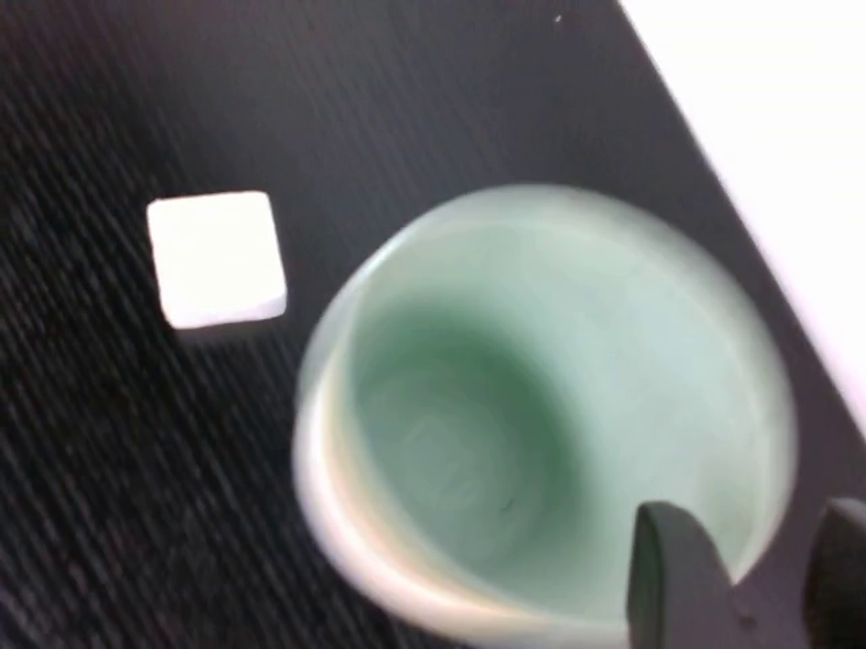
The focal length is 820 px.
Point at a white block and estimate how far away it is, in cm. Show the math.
Position in the image: (218, 262)
Edge pixels: (208, 195), (226, 323)
Apparent size = √((226 - 208)² + (323 - 195)²) = 129 px
Actual size ≈ 4.3 cm
Distance = focal length · actual size / apparent size = 820 · 4.3 / 129 = 27.3 cm
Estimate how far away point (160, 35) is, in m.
0.29
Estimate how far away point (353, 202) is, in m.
0.30
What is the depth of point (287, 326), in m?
0.28
